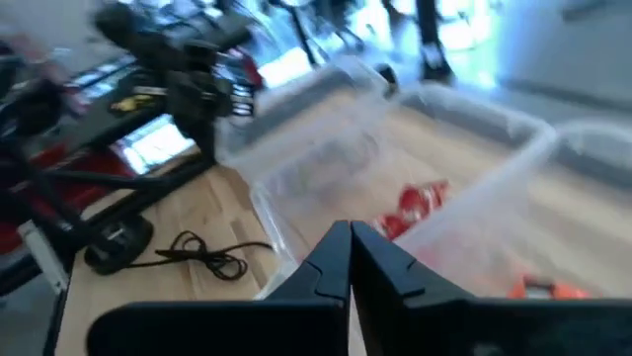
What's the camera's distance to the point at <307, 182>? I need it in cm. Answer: 57.2 cm
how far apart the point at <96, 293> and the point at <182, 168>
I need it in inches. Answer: 12.0 in
